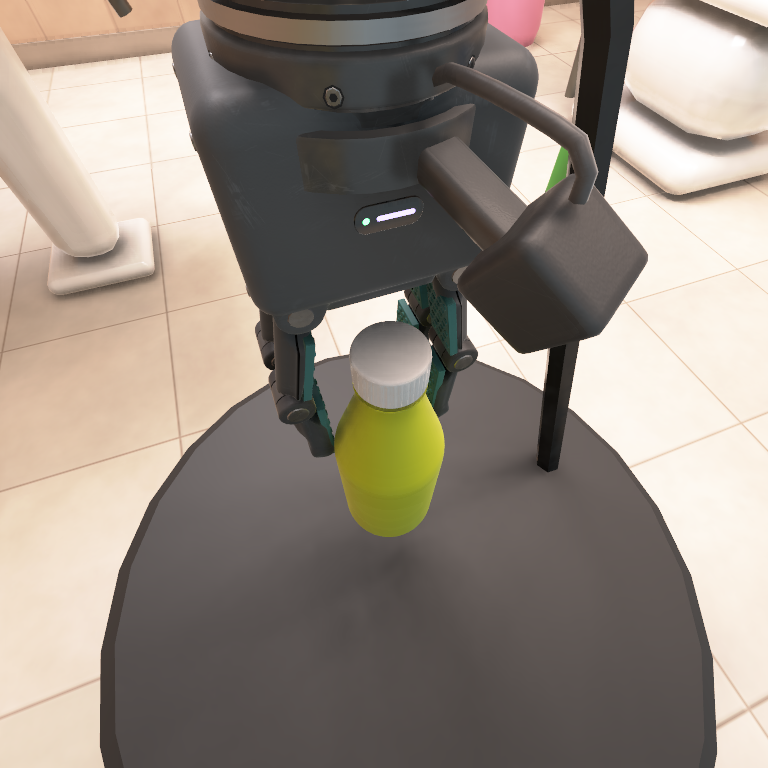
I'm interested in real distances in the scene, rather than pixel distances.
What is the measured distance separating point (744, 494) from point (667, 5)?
1191 mm

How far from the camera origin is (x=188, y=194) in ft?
3.718

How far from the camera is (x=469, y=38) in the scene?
8.2cm

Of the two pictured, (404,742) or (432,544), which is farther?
(432,544)

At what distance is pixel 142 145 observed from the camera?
127.7 cm

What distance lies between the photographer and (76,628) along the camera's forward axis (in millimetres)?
564

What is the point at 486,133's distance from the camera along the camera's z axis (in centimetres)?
9.9

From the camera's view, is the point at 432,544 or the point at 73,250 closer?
the point at 432,544

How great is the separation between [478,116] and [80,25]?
225.6 centimetres

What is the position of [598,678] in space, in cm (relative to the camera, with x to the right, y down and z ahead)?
(14.4, 19.8, 27.6)

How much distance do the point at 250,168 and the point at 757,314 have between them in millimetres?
1174

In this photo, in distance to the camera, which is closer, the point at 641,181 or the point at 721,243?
the point at 721,243

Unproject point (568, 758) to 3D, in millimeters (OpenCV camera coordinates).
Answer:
(114, 231, 254)

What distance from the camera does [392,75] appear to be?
78mm

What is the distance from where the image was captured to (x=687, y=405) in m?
0.767

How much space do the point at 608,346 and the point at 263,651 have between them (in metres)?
0.825

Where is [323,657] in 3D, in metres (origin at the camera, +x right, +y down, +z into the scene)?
(-0.042, 0.188, 0.282)

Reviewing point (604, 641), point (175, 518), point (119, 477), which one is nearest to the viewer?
point (604, 641)

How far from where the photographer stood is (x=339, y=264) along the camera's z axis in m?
0.114

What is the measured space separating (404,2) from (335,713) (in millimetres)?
342

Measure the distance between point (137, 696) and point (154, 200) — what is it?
1.196 m

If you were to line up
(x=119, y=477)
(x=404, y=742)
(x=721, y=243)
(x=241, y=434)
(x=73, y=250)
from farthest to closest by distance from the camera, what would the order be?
(x=721, y=243) > (x=73, y=250) > (x=119, y=477) > (x=241, y=434) > (x=404, y=742)

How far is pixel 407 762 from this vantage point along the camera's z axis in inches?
9.93
